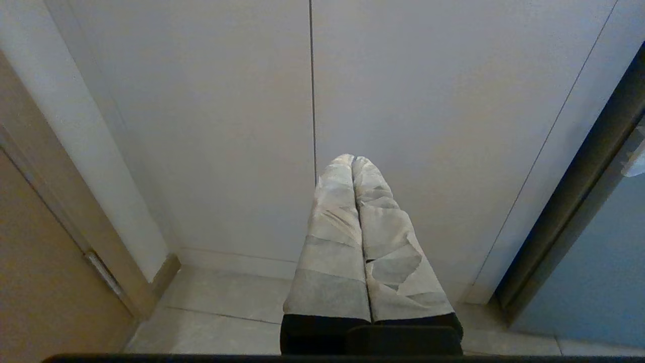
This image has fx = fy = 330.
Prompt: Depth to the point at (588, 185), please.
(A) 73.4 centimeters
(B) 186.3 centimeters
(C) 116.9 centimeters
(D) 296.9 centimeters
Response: A

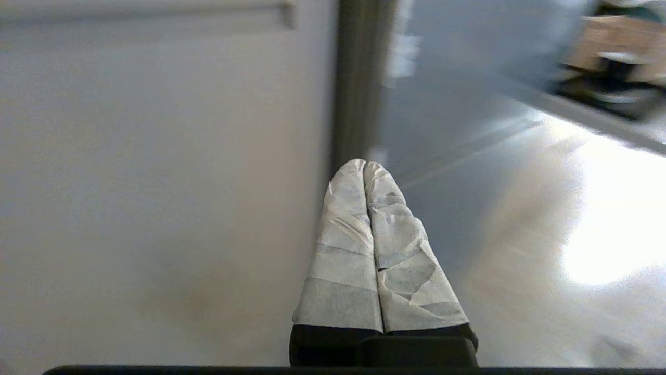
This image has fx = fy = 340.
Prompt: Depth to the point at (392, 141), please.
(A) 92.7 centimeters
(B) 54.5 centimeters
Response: B

